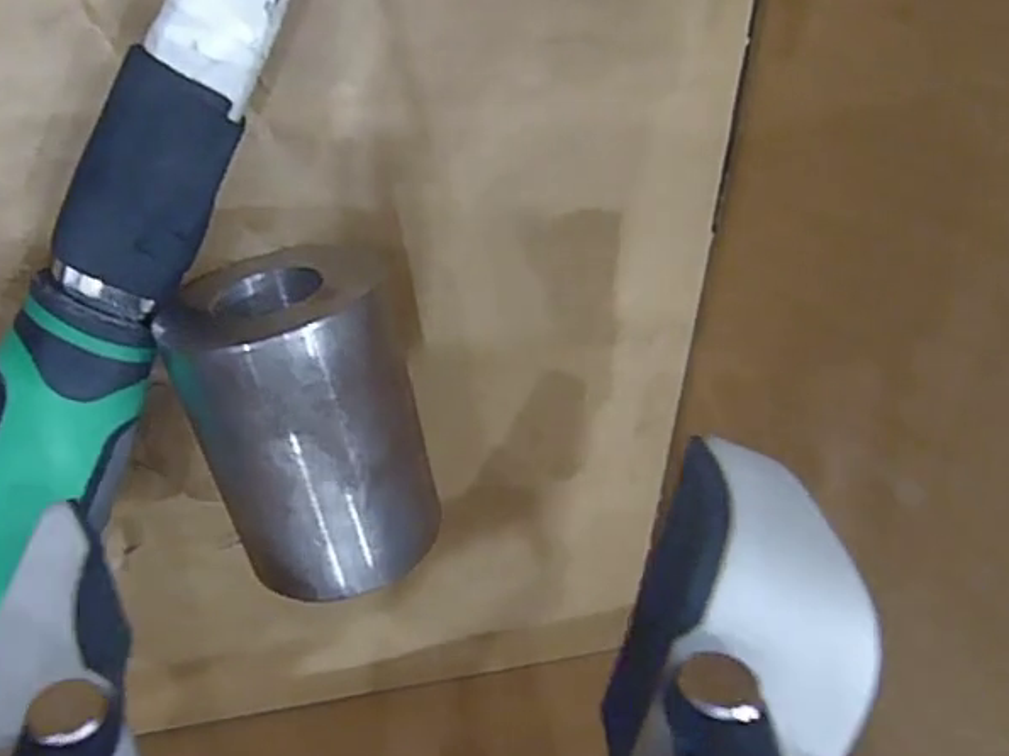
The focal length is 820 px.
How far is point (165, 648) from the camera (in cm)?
19.0
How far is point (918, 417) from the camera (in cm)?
12.0
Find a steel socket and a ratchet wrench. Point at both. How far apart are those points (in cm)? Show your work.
Steel socket: at (304, 424), depth: about 12.9 cm
Ratchet wrench: at (168, 153), depth: about 11.9 cm
Gap in the image plane: about 4.4 cm
Depth gap = 12.9 - 11.9 = 1.0 cm
Total distance = sqrt(gap in the image plane^2 + depth gap^2) = sqrt(4.4^2 + 1.0^2) = 4.5 cm
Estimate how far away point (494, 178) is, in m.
0.15
